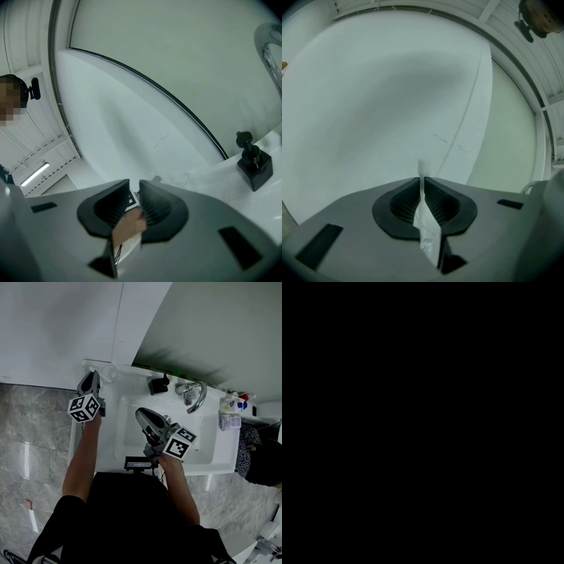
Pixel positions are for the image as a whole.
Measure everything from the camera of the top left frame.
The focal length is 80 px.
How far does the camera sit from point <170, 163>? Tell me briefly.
By my estimate, point <170, 163> is 0.364 m from the camera.
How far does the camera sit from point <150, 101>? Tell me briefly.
By my estimate, point <150, 101> is 0.282 m from the camera.
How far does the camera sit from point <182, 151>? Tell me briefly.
By my estimate, point <182, 151> is 0.294 m from the camera.
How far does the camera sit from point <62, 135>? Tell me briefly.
By my estimate, point <62, 135> is 1.874 m from the camera.
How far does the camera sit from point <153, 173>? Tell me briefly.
By my estimate, point <153, 173> is 0.503 m from the camera.
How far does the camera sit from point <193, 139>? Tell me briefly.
By my estimate, point <193, 139> is 0.277 m from the camera.
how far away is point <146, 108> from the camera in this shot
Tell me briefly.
From the lens, point <146, 108> is about 0.285 m away.
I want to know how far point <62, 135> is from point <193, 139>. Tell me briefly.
The straight-line distance between point <62, 135> and point <193, 139> is 2.958 m.
